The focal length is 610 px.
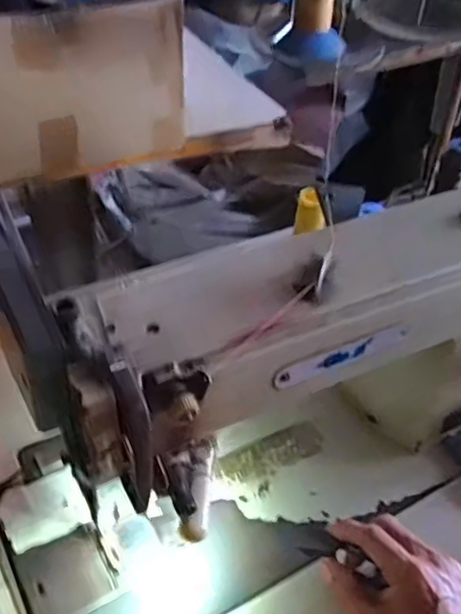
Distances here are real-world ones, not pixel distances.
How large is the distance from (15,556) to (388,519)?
0.921 ft

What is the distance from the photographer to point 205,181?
1.704 meters

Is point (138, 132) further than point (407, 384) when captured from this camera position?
Yes

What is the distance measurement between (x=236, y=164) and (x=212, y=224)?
185 mm

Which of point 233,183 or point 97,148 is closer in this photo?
point 97,148

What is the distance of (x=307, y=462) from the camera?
1.764 feet

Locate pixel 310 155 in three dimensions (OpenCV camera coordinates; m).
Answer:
(0.221, -0.415, 1.672)

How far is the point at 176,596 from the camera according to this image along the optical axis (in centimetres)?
44.6

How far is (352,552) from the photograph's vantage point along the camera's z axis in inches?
17.69

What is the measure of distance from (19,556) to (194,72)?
1120 mm

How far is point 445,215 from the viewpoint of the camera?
1.479 ft

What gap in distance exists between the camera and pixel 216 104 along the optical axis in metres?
1.337

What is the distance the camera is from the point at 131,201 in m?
1.696

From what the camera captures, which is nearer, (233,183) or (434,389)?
(434,389)

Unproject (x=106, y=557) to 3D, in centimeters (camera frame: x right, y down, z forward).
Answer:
(-9.3, 19.0, 46.3)

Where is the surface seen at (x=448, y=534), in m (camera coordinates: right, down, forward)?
(0.187, 0.195, 0.499)

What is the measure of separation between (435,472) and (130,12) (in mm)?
628

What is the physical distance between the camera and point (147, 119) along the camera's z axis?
83.8 cm

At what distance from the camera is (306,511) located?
502 mm

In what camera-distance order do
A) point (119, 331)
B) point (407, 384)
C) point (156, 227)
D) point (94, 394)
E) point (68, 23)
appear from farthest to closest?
point (156, 227), point (68, 23), point (407, 384), point (119, 331), point (94, 394)

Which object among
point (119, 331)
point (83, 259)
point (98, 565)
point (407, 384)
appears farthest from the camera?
point (83, 259)

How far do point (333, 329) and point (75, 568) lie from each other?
269 mm

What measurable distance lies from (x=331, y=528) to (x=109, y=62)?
607mm
